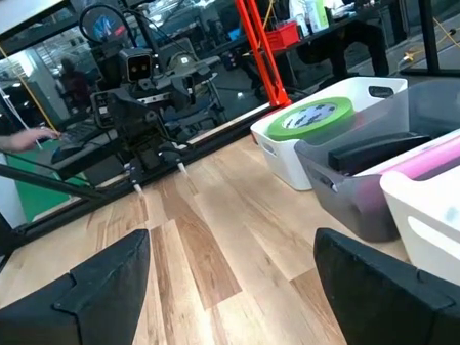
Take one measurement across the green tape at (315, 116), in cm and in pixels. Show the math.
Physical size ≈ 12.0 cm
Opposite edges: (266, 133), (352, 104)
Size in pixels = sqrt((352 - 266)^2 + (133 - 104)^2) = 91 px
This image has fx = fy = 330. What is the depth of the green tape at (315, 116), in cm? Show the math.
Depth = focal length * physical size / size in pixels = 330 * 12.0 / 91 = 43.5 cm
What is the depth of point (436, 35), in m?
3.95
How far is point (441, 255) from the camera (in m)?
0.23
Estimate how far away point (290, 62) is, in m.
3.66
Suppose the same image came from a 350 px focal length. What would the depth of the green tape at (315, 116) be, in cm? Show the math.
Depth = focal length * physical size / size in pixels = 350 * 12.0 / 91 = 46.2 cm
